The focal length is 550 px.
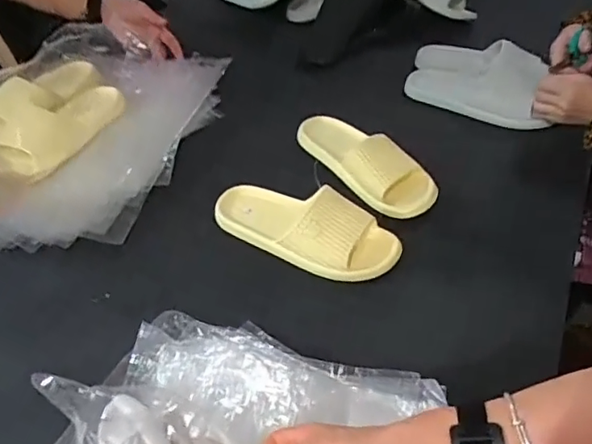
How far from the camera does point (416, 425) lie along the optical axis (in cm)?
39.3

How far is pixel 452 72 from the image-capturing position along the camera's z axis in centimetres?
102.2

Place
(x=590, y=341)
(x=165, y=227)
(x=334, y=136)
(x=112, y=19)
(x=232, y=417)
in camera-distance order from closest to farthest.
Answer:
1. (x=232, y=417)
2. (x=165, y=227)
3. (x=334, y=136)
4. (x=112, y=19)
5. (x=590, y=341)

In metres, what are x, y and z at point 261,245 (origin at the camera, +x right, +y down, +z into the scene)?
(-0.047, 0.032, 0.761)

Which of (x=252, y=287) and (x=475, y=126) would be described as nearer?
(x=252, y=287)

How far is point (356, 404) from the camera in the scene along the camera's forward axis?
533 millimetres

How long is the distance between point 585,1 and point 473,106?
2.016ft

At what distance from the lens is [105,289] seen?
2.408ft

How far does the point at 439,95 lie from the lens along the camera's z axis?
1025 millimetres

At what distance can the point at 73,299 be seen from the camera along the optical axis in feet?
2.396

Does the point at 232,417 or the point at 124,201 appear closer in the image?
the point at 232,417

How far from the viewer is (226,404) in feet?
1.762

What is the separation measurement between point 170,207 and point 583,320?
886 mm

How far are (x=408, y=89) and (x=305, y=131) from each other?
251 millimetres

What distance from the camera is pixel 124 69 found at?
3.286 ft

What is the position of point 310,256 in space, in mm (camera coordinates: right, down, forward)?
(19, 45, 725)

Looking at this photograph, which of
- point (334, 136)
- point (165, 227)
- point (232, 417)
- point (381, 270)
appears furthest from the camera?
point (334, 136)

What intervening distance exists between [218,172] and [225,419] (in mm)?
499

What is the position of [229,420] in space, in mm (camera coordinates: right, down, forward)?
(-64, 192, 529)

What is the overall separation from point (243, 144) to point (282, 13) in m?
0.523

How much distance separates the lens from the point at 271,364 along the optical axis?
0.549 m

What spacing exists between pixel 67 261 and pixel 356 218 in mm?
400

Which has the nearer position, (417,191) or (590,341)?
(417,191)
